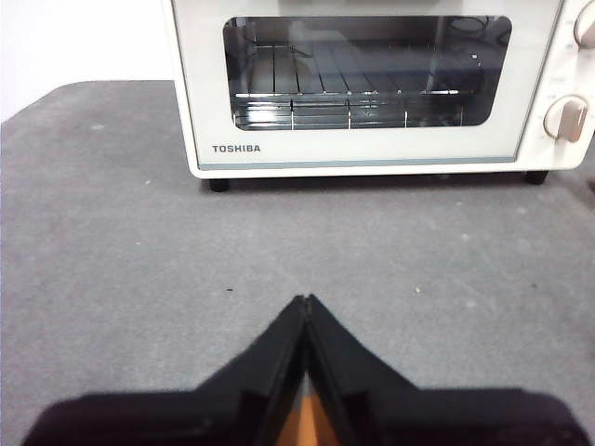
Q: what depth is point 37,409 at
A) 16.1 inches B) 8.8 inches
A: B
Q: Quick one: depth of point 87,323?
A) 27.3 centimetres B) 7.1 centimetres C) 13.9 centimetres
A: A
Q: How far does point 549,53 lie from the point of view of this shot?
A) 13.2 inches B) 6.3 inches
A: A
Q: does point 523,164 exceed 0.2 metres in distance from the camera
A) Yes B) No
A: A
